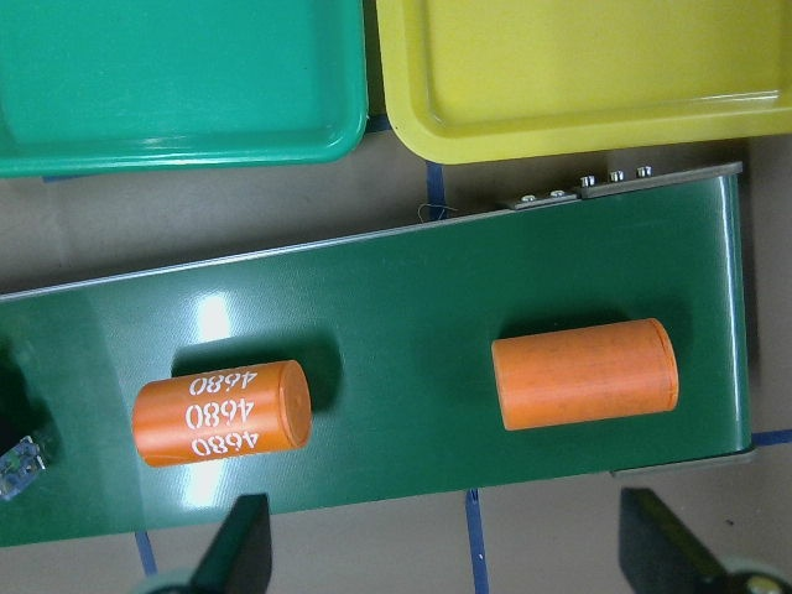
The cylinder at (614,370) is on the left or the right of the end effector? right
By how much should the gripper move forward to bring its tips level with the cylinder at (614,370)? 11.5 centimeters
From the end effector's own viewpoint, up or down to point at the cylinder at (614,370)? up
